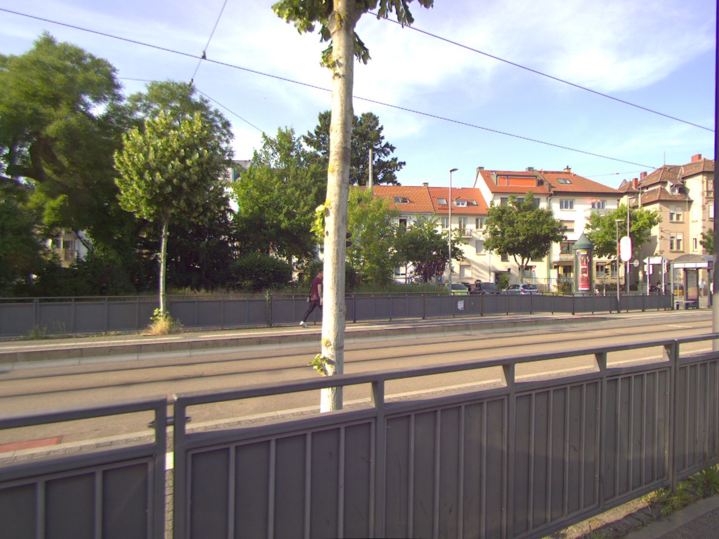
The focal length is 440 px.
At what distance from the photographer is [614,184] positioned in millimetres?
67235

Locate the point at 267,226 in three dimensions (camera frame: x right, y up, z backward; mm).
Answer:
(-6042, 2745, -29506)

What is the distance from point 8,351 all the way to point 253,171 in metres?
25.8

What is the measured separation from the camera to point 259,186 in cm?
3312

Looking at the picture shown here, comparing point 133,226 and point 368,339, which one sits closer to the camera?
point 368,339

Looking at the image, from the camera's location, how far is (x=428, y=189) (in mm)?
60440

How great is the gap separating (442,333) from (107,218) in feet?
54.1

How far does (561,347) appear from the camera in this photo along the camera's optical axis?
33.3 feet

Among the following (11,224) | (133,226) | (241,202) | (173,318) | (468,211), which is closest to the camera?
(173,318)

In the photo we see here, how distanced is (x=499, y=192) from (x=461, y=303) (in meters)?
44.3

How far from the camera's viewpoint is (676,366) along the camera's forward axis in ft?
20.6

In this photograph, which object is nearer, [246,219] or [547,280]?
[246,219]

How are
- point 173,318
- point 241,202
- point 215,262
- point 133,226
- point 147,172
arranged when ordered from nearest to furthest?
point 147,172 → point 173,318 → point 133,226 → point 215,262 → point 241,202

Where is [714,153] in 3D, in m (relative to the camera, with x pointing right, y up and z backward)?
(2.69, 0.84, -3.24)

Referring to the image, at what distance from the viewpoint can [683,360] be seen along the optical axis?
6.66m

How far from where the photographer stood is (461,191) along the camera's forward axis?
199 feet

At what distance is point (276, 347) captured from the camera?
34.6 feet

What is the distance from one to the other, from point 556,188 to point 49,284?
2206 inches

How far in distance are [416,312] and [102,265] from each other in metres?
15.4

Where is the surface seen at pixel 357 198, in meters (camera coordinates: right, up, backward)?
(-0.07, 4.79, -31.05)

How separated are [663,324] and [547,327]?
4456 mm

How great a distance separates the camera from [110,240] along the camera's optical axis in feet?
76.9

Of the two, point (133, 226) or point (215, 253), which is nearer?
point (133, 226)
